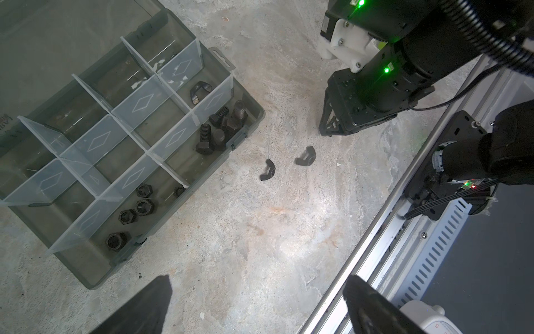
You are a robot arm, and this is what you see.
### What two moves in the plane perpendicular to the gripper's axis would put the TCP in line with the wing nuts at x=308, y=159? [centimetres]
7.8 cm to the right and 2.6 cm down.

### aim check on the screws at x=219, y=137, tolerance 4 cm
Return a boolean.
False

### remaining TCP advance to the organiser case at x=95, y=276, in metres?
About 0.088 m.

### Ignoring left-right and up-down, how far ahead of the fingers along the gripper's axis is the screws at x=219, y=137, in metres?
About 0.187 m.

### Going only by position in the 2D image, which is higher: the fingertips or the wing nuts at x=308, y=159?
The wing nuts at x=308, y=159.

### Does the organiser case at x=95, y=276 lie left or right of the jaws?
Left.

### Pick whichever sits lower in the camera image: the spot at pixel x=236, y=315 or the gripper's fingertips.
The spot at pixel x=236, y=315.

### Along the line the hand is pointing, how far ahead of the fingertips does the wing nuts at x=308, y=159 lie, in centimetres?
About 21.5 cm.

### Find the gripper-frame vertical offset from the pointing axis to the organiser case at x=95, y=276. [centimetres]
11.8 cm down.

